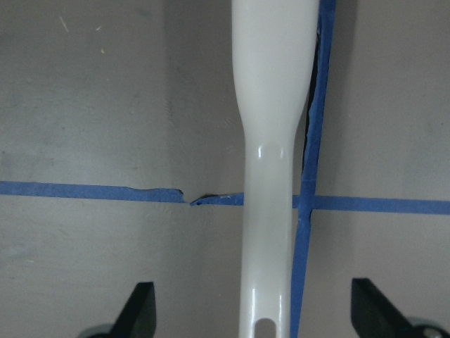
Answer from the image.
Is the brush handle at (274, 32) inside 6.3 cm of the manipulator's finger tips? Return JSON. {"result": false}
